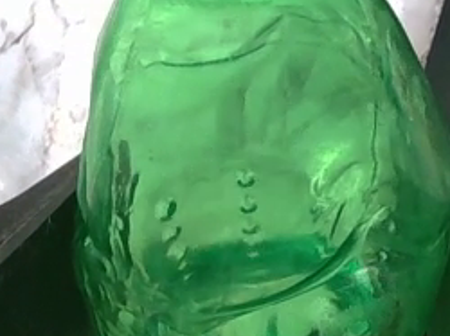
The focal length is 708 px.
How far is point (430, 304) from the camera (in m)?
0.106
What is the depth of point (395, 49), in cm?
9.6
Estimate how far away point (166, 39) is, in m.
0.083
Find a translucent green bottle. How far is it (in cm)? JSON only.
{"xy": [265, 223], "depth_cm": 8.5}
